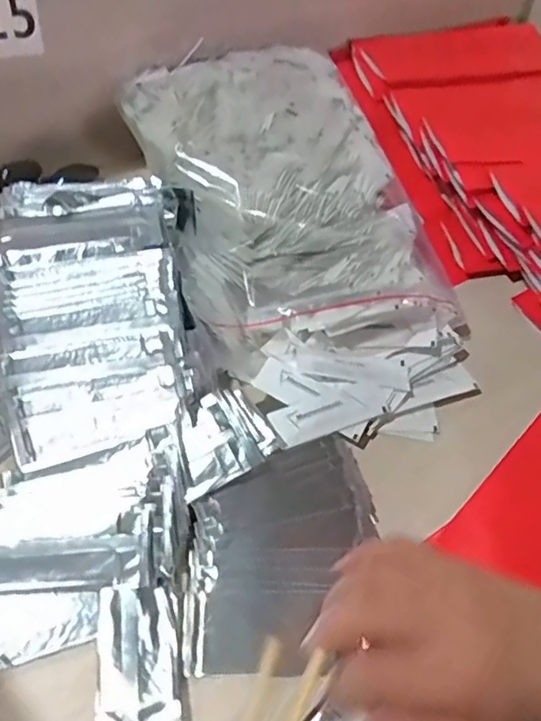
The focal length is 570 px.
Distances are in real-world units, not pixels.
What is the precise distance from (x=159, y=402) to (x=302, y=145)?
0.886ft

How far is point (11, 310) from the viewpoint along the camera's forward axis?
39.3 cm

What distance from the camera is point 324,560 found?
1.259ft

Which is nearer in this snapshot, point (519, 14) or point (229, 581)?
point (229, 581)

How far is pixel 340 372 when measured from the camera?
18.11 inches

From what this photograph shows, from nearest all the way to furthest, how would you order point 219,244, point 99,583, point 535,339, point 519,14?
point 99,583, point 219,244, point 535,339, point 519,14

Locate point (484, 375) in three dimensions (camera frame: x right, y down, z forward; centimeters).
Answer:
(18.7, 1.3, 49.6)

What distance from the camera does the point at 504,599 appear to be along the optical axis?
27.7 cm

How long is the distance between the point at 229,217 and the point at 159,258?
0.272 ft

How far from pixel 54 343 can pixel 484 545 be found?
12.64 inches

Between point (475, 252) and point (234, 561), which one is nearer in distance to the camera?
point (234, 561)

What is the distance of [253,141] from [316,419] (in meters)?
0.256

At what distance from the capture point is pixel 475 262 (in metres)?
0.581

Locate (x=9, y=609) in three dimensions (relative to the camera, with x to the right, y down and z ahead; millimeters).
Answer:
(-161, 154, 352)

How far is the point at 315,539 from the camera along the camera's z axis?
15.43 inches

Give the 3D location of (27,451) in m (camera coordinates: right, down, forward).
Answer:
(-0.167, 0.062, 0.390)

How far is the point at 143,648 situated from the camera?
1.136 feet

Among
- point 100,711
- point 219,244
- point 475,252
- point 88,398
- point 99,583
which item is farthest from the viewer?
point 475,252

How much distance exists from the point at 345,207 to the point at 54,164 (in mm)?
303

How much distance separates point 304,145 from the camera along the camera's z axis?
1.681 ft

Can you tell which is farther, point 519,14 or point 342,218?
point 519,14

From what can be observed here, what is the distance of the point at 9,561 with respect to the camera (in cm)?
36.1

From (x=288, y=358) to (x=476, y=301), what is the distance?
19.6 cm
